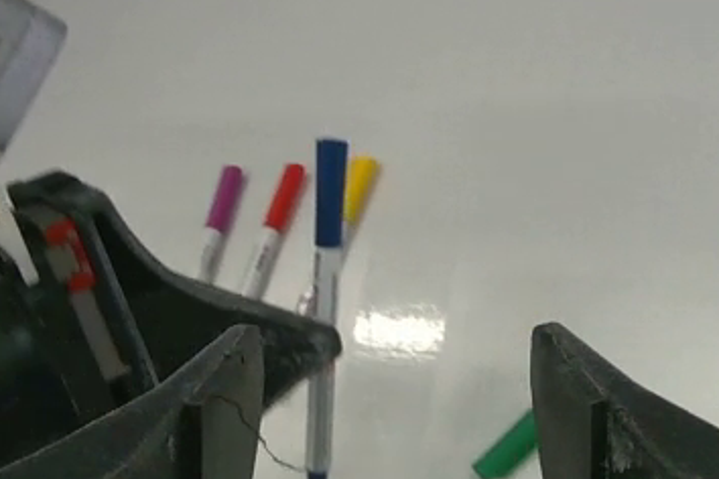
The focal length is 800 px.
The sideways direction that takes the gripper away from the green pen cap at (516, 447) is left.
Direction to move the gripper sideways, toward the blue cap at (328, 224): left.
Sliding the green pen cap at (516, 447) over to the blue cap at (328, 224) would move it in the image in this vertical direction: up.
